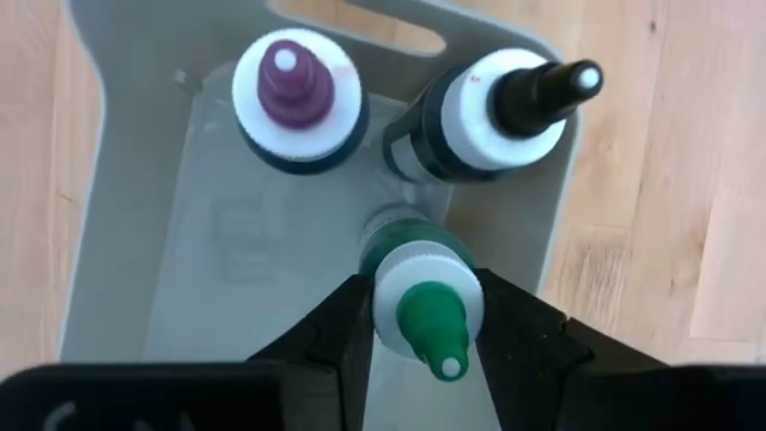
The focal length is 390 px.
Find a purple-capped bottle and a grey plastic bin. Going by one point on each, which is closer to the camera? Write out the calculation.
Purple-capped bottle: at (302, 109), depth: about 7.7 cm
Grey plastic bin: at (169, 269), depth: about 16.9 cm
Comparison: 7.7 < 16.9
Closer to the camera: purple-capped bottle
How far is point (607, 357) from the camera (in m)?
0.060
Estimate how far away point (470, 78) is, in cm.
8.4
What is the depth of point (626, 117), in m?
0.196
